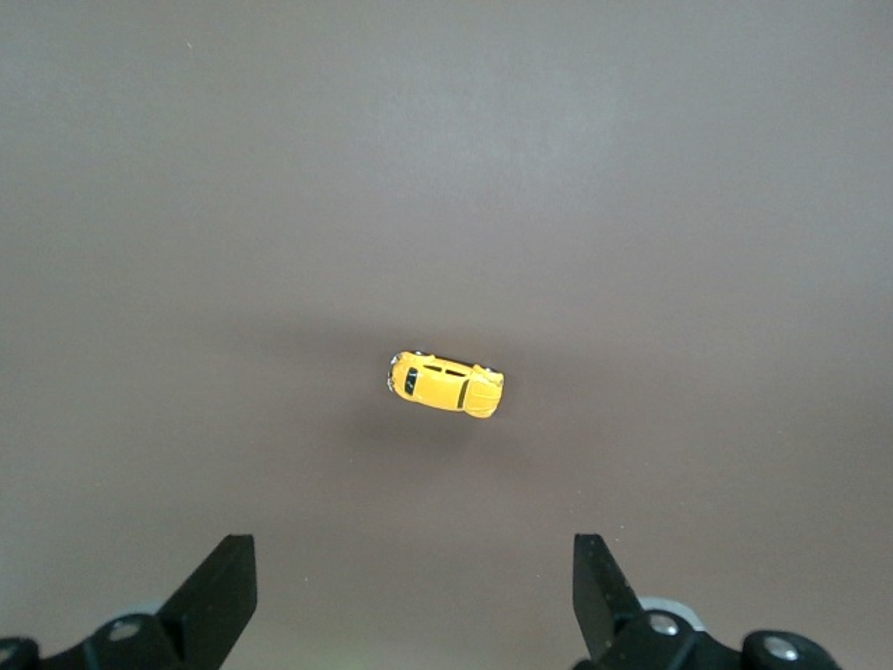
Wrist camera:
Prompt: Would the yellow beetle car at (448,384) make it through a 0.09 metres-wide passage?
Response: yep

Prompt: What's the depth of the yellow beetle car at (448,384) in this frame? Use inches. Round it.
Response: The camera is 20 inches from the yellow beetle car at (448,384).

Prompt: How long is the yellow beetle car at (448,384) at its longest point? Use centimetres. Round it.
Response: Best guess, 11 centimetres.

